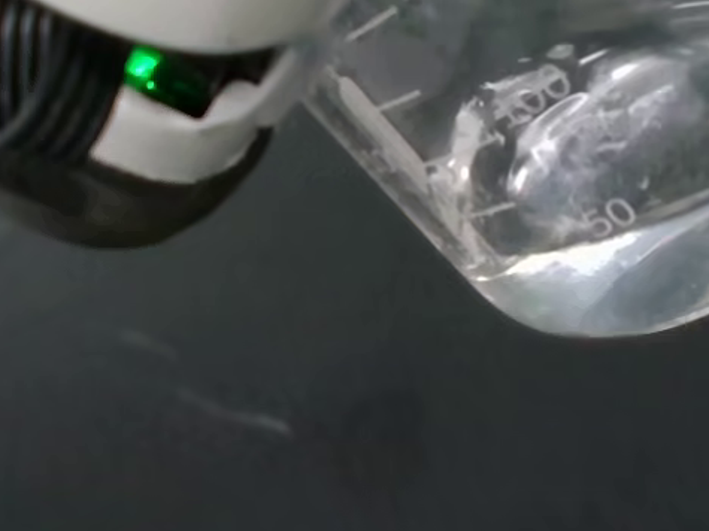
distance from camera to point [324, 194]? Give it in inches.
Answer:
Roughly 15.9in.
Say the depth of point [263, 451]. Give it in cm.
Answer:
Roughly 29.4cm.
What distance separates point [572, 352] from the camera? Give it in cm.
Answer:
Roughly 27.8cm.
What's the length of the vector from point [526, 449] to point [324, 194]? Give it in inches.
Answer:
Roughly 7.1in.
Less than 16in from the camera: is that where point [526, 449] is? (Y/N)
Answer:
Y.
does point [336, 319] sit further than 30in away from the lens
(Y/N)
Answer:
N.
